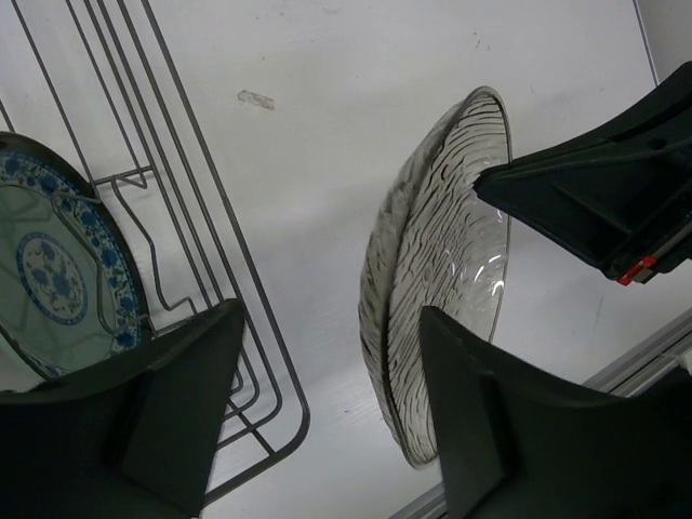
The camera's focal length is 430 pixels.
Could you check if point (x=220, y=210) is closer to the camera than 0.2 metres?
no
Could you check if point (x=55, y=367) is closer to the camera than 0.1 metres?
no
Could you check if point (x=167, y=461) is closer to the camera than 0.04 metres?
no
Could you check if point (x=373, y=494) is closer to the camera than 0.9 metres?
yes
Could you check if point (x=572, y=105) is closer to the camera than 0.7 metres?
yes
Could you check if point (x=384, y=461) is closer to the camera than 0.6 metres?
yes
